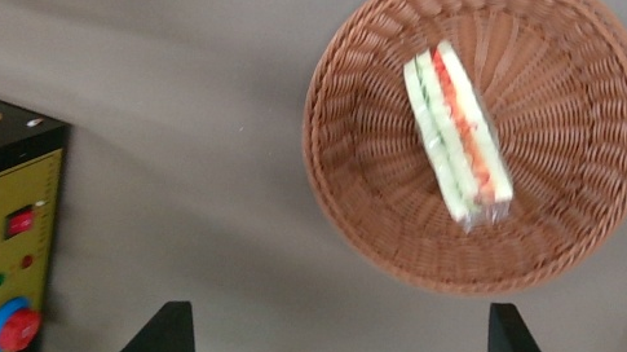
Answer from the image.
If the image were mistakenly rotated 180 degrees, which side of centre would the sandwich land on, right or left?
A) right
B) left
B
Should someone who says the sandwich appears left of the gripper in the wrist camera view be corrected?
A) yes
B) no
A
